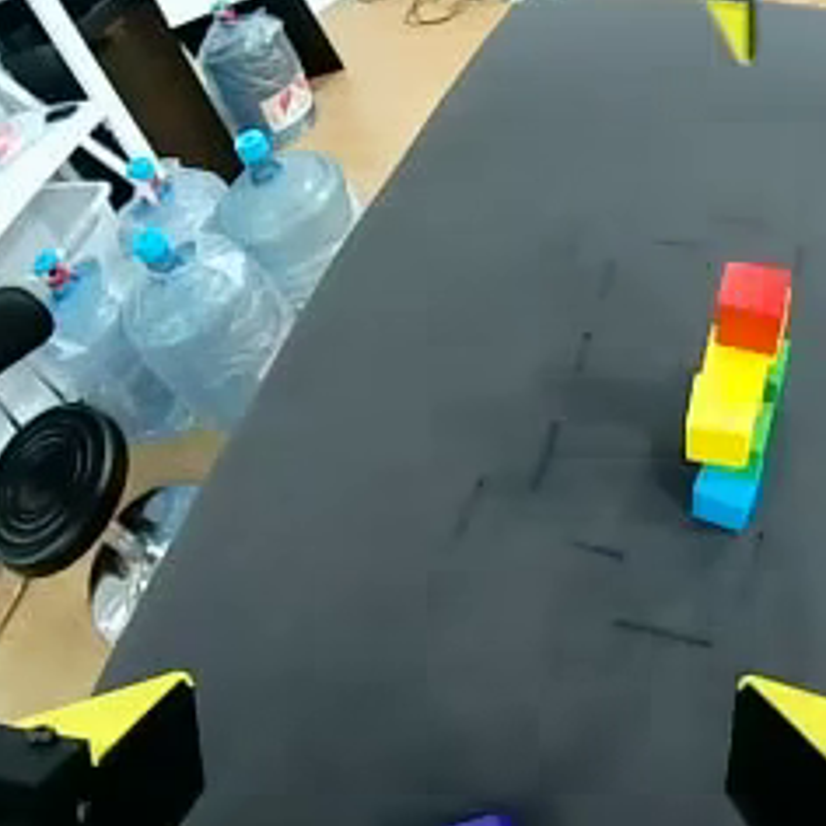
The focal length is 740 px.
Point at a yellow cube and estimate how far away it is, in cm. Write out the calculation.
Pixel: (719, 421)
Endpoints: (710, 463), (731, 381)
Span in pixels = sqrt((731 - 710)^2 + (463 - 381)^2) = 85 px
Real span ≈ 3.8 cm
Distance from the camera = focal length * real span / span in pixels = 740 * 3.8 / 85 = 33.1 cm
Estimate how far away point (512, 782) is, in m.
0.331
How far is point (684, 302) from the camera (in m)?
0.466
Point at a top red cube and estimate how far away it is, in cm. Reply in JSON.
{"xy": [757, 295], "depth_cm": 31.0}
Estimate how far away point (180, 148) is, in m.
1.737
